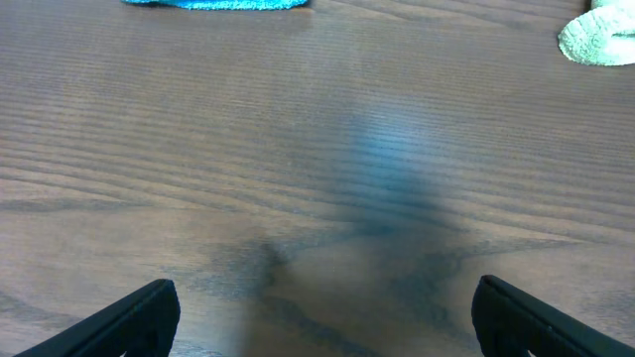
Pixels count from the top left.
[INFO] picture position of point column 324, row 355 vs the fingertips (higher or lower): Lower.
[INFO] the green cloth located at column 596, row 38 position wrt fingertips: Right 20.8 cm / up 6.2 cm / forward 19.2 cm.
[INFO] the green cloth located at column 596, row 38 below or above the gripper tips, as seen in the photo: Above.
